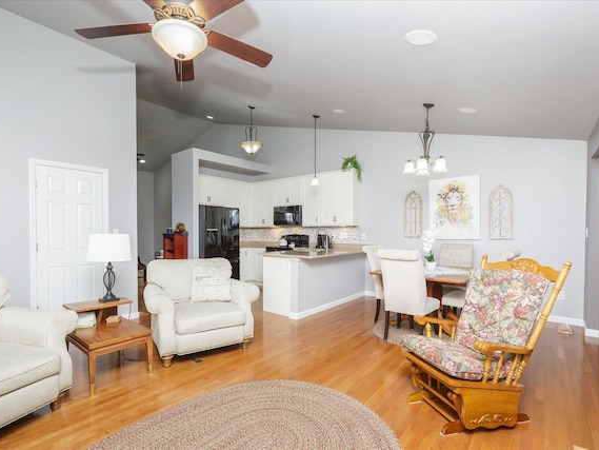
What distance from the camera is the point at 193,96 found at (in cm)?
537

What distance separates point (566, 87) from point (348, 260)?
3.61 meters

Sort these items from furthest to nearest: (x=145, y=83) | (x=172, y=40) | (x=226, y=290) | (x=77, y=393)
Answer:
(x=145, y=83), (x=226, y=290), (x=77, y=393), (x=172, y=40)

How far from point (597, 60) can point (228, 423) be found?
132 inches

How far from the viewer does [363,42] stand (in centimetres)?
255

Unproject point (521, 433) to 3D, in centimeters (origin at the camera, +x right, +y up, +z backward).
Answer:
(135, -128, -205)

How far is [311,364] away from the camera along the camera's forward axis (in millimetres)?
2985

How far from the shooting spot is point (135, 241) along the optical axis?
4311 mm

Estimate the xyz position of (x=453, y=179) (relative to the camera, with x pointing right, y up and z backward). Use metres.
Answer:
(2.34, 0.69, -5.09)

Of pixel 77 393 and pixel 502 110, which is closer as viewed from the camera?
pixel 77 393

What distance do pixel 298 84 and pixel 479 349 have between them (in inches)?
127

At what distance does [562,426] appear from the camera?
2.13 m

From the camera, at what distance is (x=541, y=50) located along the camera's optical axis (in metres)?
2.18

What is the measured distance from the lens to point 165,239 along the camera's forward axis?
6.13m

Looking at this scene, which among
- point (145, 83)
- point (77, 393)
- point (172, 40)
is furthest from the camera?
point (145, 83)

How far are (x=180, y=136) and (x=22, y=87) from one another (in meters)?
4.51

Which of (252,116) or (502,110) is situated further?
(252,116)

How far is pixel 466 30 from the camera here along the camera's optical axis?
213 cm

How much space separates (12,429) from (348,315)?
3664mm

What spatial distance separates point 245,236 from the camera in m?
7.76

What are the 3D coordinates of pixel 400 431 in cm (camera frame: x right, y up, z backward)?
(62, -127, -203)

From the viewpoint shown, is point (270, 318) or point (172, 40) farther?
point (270, 318)

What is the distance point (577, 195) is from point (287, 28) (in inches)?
159
